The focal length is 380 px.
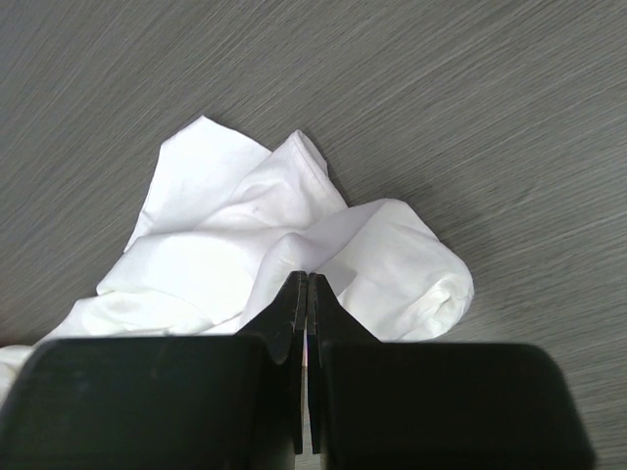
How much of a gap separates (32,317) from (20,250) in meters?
0.091

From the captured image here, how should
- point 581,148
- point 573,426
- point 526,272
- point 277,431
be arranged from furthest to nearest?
point 526,272 > point 581,148 > point 277,431 > point 573,426

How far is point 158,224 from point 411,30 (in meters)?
0.279

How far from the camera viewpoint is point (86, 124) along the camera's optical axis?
409 millimetres

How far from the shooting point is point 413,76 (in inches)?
10.19

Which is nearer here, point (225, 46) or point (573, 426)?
point (573, 426)

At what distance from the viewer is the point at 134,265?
351 millimetres

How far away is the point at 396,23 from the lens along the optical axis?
259 mm

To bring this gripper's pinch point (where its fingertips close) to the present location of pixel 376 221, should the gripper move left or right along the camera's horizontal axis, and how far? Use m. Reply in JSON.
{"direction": "right", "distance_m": 0.041}

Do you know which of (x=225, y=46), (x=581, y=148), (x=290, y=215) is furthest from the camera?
(x=225, y=46)

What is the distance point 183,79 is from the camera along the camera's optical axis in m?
0.344

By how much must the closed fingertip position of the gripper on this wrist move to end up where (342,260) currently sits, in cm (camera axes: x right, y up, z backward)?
(1.9, 0.2, -8.3)

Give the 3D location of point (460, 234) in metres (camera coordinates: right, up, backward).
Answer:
(0.098, 0.000, -0.258)

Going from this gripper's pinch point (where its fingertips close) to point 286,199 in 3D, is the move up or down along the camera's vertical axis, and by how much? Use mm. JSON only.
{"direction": "up", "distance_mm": 44}

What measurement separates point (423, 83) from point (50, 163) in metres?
0.426

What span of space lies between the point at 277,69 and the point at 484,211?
18.9 cm

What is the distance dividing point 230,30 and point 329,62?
0.097 metres

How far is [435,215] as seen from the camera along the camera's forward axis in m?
0.264

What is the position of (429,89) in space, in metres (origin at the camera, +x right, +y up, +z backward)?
(0.077, 0.097, -0.256)

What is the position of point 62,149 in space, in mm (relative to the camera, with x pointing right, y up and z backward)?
(-287, 97, -431)

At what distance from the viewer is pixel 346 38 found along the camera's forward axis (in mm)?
276

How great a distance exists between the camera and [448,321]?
0.242 metres

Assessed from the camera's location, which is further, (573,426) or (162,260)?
(162,260)

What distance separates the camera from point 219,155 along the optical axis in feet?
1.089

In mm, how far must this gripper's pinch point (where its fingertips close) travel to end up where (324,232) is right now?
88

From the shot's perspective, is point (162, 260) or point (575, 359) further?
point (162, 260)

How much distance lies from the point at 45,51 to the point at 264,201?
0.341m
